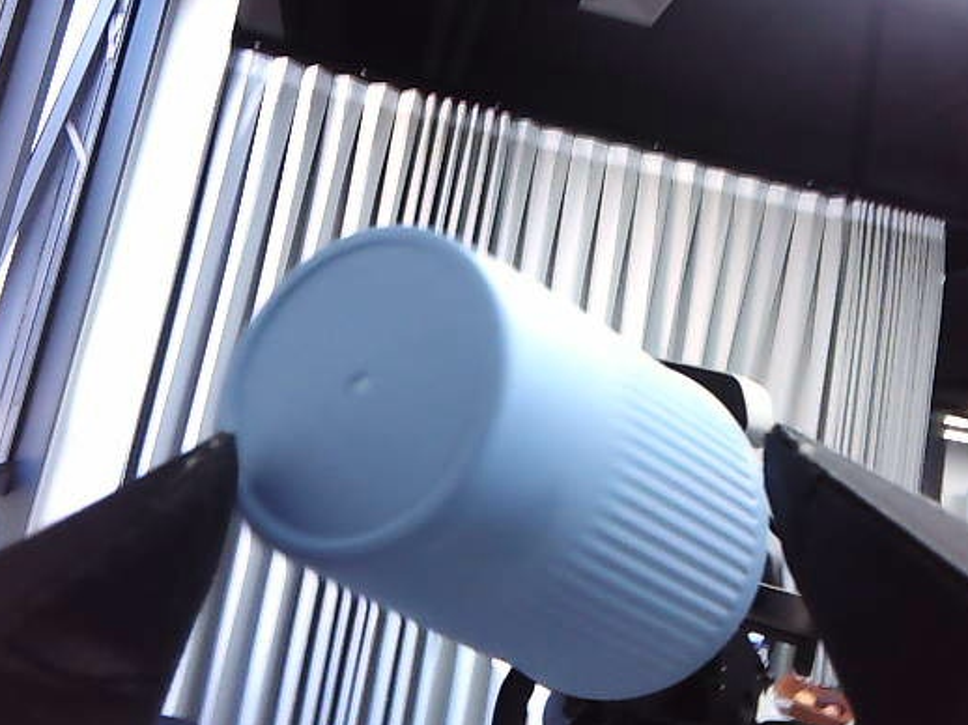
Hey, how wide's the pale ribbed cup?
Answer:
Close to 0.054 meters.
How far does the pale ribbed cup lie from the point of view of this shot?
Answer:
Somewhere near 0.117 meters.
